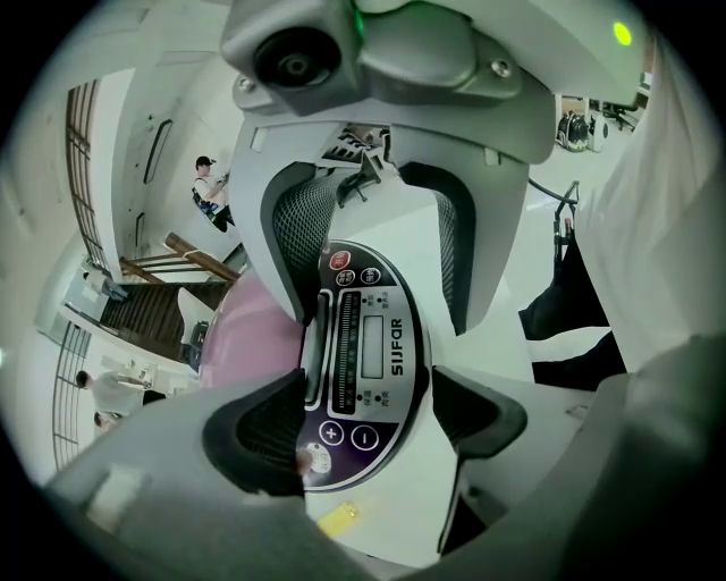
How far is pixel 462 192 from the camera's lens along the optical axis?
0.061 meters

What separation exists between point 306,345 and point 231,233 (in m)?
4.201

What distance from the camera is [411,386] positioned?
0.090 metres

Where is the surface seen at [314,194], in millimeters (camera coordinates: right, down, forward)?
(-34, -61, 105)

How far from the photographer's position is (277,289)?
0.341 feet

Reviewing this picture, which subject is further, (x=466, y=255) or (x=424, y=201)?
(x=424, y=201)

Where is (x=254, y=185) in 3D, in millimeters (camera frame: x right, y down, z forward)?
(-53, -48, 66)

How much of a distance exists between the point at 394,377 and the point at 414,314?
4.2cm

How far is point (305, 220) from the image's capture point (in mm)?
106

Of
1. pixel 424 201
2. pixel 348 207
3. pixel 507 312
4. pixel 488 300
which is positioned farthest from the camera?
pixel 348 207

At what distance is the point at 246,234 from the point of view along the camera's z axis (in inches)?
3.30

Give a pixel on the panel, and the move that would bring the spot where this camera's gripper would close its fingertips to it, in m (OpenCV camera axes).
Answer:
(364, 339), offset (-0.008, -0.018, -0.002)

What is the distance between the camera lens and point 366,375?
9.7 cm

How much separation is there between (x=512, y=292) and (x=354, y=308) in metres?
0.290

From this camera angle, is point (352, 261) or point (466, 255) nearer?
point (466, 255)

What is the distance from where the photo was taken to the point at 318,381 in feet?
0.329

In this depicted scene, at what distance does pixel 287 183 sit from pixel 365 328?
0.312 ft

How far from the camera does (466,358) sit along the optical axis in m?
0.238

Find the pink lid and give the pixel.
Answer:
(255, 339)
